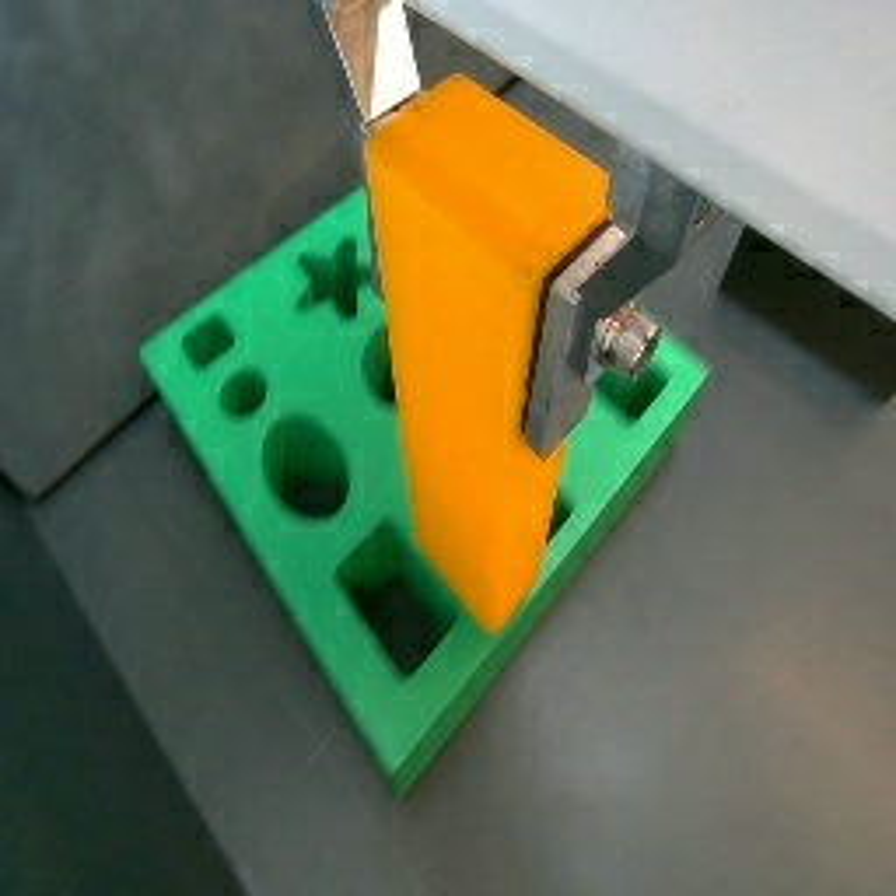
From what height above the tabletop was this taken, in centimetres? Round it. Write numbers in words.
twenty-eight centimetres
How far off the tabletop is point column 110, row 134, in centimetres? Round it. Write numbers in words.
nine centimetres
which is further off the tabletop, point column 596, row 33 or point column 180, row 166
point column 596, row 33
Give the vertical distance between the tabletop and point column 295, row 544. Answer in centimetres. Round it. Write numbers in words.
five centimetres
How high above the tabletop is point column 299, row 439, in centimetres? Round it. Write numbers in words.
three centimetres
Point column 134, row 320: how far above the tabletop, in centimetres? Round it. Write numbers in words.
three centimetres
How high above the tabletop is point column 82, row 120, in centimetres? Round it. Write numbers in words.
ten centimetres
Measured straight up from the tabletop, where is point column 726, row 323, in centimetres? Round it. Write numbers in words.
zero centimetres
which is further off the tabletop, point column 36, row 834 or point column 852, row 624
point column 36, row 834
